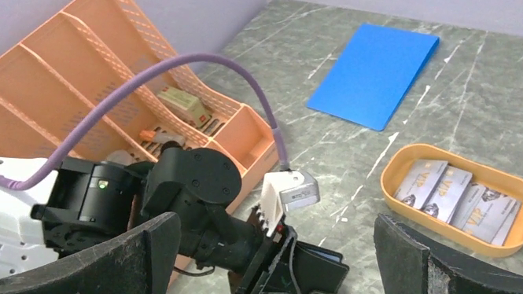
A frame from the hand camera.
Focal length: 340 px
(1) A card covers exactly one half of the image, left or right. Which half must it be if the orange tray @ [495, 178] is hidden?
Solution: right
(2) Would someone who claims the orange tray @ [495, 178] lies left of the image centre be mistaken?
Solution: yes
